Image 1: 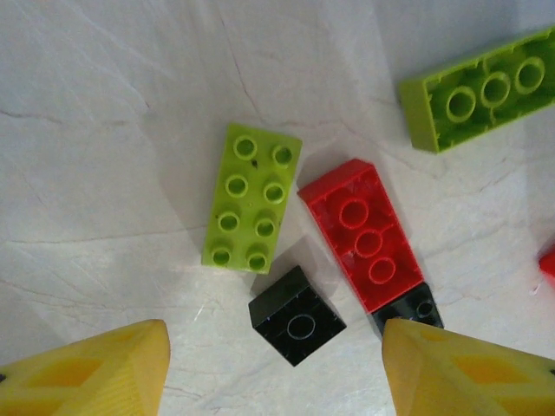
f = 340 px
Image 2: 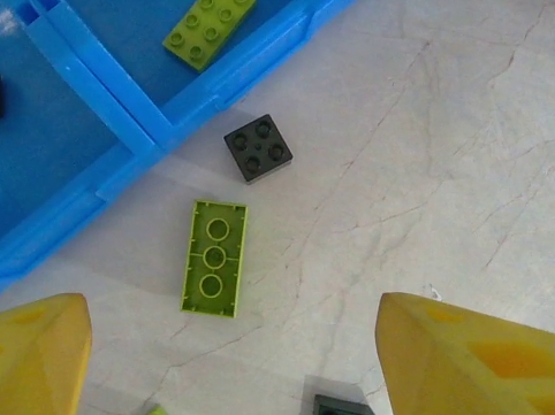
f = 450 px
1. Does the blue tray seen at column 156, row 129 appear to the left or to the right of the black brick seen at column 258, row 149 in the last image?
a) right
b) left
b
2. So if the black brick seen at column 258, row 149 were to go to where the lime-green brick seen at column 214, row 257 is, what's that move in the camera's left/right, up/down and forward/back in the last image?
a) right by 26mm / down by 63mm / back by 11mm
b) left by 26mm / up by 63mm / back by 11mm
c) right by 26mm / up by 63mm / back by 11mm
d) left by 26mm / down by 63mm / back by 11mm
d
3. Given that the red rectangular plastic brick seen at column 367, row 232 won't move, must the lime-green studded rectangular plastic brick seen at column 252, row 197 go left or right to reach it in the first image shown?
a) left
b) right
b
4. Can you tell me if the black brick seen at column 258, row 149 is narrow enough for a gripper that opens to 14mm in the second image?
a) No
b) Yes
a
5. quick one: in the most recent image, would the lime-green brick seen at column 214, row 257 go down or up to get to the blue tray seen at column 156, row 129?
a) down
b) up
b
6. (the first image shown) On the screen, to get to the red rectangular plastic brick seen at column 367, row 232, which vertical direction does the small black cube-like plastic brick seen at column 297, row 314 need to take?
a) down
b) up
b
